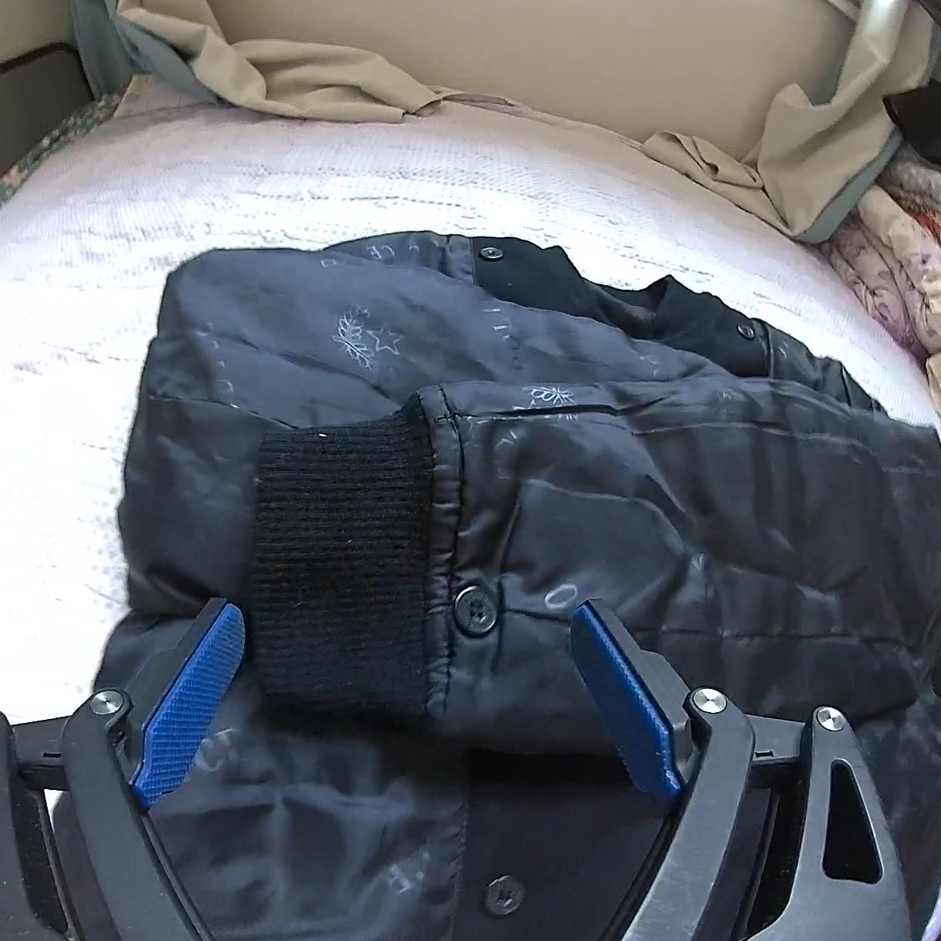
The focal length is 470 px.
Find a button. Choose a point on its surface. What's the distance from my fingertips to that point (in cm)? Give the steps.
Where the fingertips would meet: at (404, 600), depth: about 13.1 cm
Button: at (475, 610), depth: about 13.3 cm
Forward = object depth - fingertip depth = 13.3 - 13.1 = 0.2 cm
Right of the fingertips: about 2.1 cm
Down from the fingertips: about 0.4 cm
Distance = sqrt(forward^2 + right^2 + down^2) = sqrt(0.2^2 + 2.1^2 + 0.4^2) = 2.1 cm
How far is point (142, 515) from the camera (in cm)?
14.2
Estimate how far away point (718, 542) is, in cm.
13.8
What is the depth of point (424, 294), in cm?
20.3
